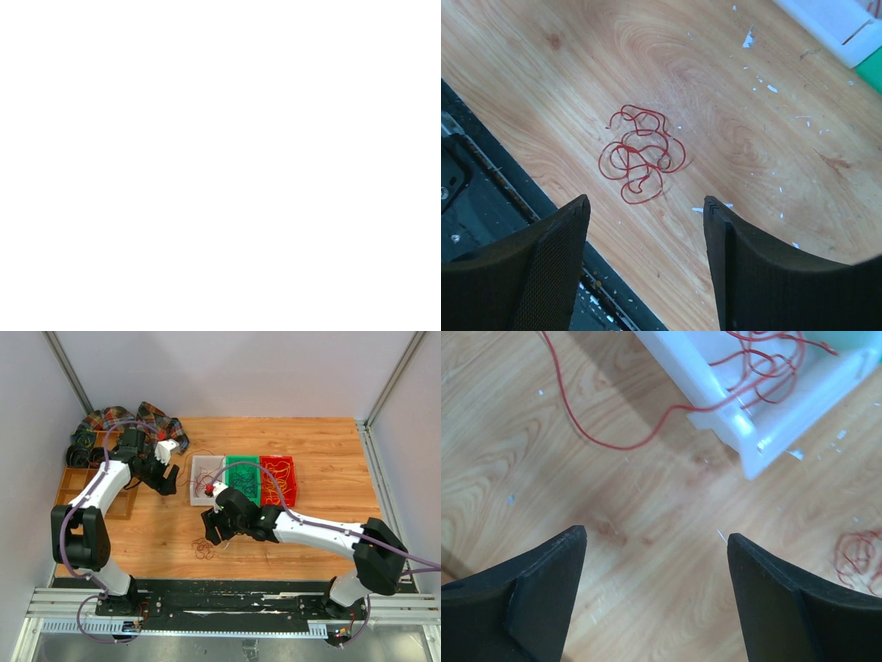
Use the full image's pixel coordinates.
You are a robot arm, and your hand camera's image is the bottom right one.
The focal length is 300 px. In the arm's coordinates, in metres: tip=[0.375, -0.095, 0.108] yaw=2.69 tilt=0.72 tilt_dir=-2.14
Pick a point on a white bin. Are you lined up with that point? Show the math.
White bin: at (774, 420)
Going straight down, the gripper lands at: (646, 504)
Offset right in the image ≈ 0.082 m
Offset up in the image ≈ 0.064 m
Image right, in the arm's axes = (cos(yaw), sin(yaw)) = (cos(2.69), sin(2.69)) = (-0.900, 0.436)
Image up, in the arm's axes = (-sin(yaw), cos(yaw)) = (-0.436, -0.900)
Move = offset right × image right + offset up × image up = 0.082 × (-0.900, 0.436) + 0.064 × (-0.436, -0.900) = (-0.102, -0.022) m
Goal = tip + move = (0.375, -0.095) + (-0.102, -0.022) = (0.273, -0.117) m
Distance to move = √((-0.102)² + (-0.022)²) = 0.104 m
Lined up (within 0.02 m)? 0.104 ≥ 0.02, so no
